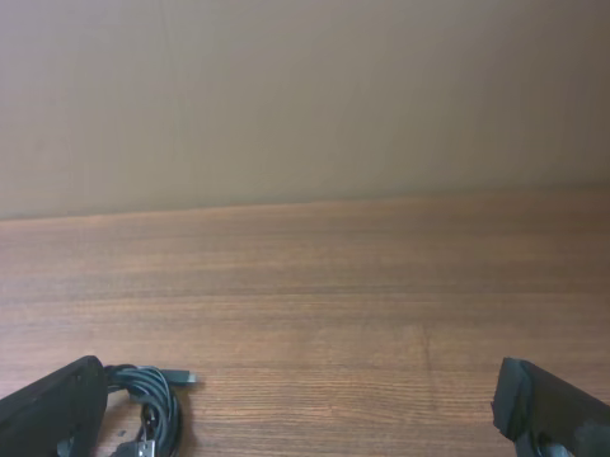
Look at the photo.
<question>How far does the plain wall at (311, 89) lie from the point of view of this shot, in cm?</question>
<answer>Roughly 55.6 centimetres</answer>
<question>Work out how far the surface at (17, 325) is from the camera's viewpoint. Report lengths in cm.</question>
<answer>Roughly 42.1 centimetres</answer>
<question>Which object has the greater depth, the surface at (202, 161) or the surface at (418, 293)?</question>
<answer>The surface at (202, 161)</answer>
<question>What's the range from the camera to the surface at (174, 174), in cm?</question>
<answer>Roughly 63.0 centimetres</answer>
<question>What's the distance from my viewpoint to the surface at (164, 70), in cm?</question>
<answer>Roughly 55.8 centimetres</answer>
